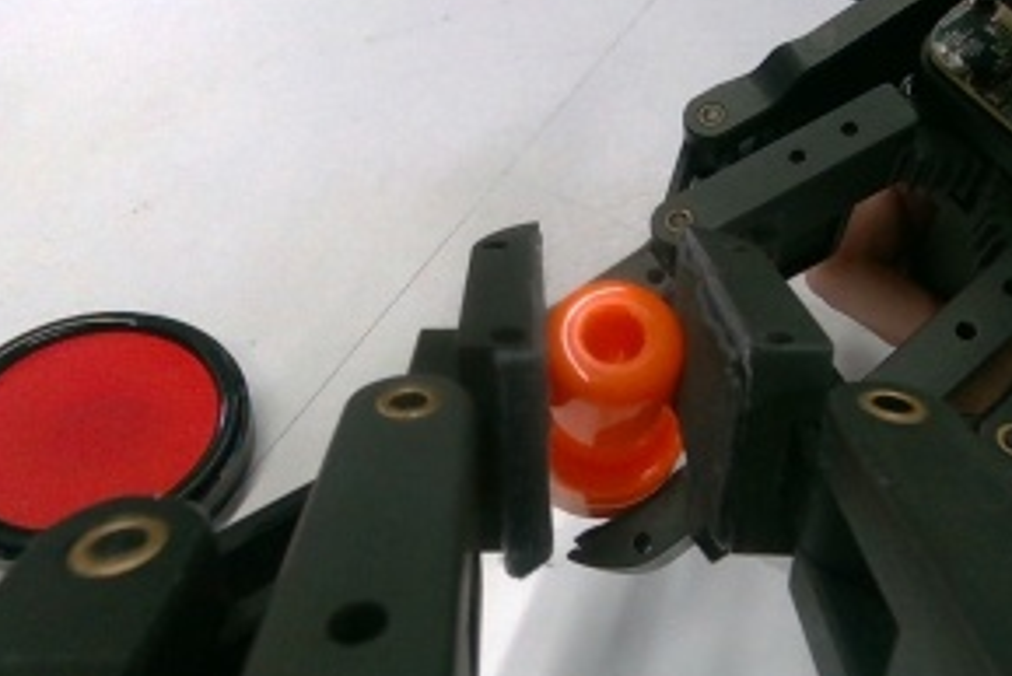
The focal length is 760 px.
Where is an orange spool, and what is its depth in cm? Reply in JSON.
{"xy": [611, 327], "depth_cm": 10.5}
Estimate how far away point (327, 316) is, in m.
0.22
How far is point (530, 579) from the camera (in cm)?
18.5
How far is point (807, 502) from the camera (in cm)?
8.3
